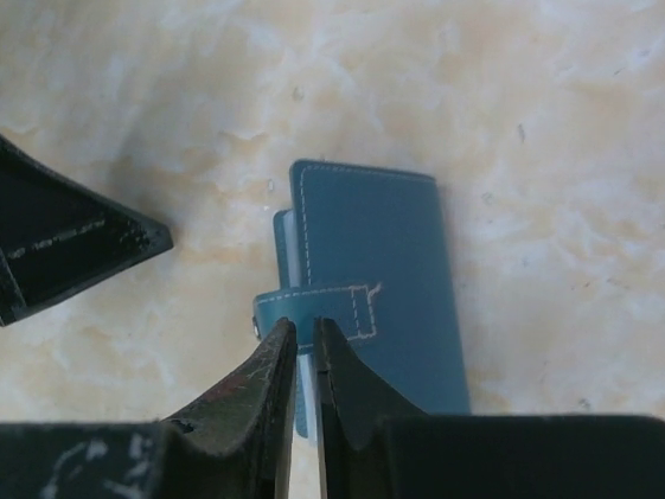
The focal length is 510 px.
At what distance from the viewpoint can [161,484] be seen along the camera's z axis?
3.6 cm

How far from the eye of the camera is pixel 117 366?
0.264 m

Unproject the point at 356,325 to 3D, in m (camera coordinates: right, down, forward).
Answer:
(0.008, 0.025, 0.171)

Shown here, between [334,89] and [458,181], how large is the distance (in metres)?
0.074

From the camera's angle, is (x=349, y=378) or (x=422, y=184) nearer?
(x=349, y=378)

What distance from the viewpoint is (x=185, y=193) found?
0.263m

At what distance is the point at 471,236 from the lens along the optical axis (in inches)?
8.73

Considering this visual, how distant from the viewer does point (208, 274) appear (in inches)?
10.01

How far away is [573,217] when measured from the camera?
0.694 ft

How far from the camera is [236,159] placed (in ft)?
0.843

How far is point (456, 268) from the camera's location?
8.73 inches

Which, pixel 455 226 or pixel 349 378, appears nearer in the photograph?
pixel 349 378

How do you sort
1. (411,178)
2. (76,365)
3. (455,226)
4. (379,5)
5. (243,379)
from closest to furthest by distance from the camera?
(243,379) → (411,178) → (455,226) → (379,5) → (76,365)

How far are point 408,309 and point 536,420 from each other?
15.5cm

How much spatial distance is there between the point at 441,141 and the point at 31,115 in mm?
239

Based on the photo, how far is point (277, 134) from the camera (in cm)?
25.2

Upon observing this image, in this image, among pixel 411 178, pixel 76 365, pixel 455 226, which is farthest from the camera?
pixel 76 365

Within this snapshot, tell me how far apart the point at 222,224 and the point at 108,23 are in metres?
0.142

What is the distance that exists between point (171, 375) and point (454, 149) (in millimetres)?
174

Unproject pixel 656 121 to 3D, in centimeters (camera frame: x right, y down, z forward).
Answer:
(12.9, -5.1, 20.7)

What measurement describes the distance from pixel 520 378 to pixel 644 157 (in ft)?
0.334

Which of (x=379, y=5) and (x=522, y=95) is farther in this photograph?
(x=379, y=5)

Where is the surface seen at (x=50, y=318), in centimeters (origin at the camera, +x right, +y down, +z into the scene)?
(-15.7, 3.8, 27.9)
